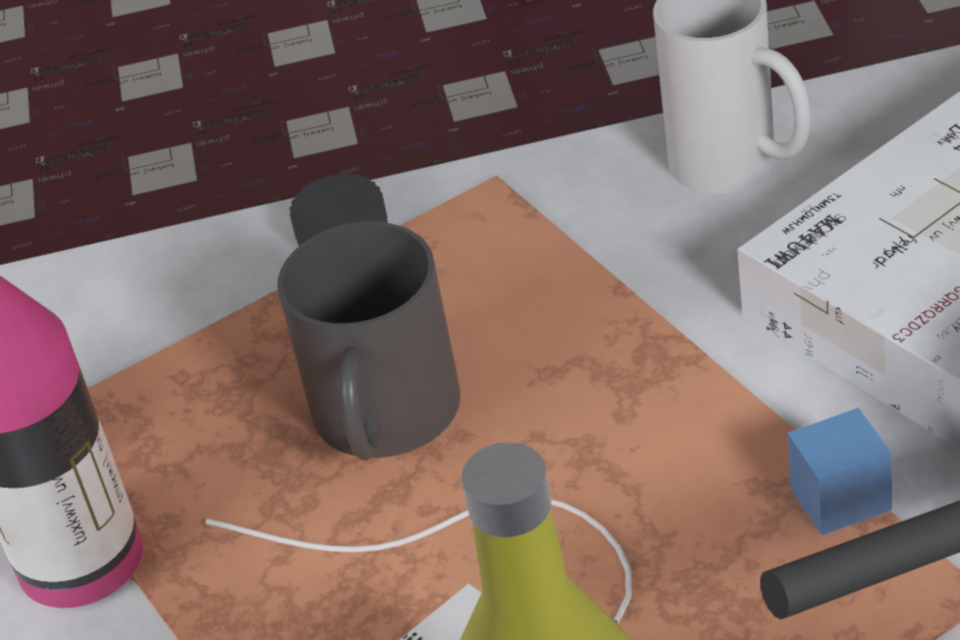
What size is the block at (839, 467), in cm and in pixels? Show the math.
True size ≈ 5.6 cm
Edge pixels: (822, 420), (859, 521)
Size in the image = √((859 − 822)² + (521 − 420)²) = 108 px
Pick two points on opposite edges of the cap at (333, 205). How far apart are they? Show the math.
True size ≈ 5.9 cm
Edge pixels: (290, 217), (381, 193)
Size in the image = √((381 − 290)² + (217 − 193)²) = 94 px
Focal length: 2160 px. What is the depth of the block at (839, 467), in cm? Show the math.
Depth = focal length × true size / size in the image = 2160 × 5.6 / 108 = 112.0 cm
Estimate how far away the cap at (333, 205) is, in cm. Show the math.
Depth = focal length × true size / size in the image = 2160 × 5.9 / 94 = 135.6 cm
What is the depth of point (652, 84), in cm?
268.2
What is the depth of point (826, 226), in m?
1.21
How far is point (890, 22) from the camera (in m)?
2.71
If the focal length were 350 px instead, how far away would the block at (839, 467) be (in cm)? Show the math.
Depth = focal length × true size / size in the image = 350 × 5.6 / 108 = 18.1 cm
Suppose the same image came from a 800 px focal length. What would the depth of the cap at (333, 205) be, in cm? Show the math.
Depth = focal length × true size / size in the image = 800 × 5.9 / 94 = 50.2 cm
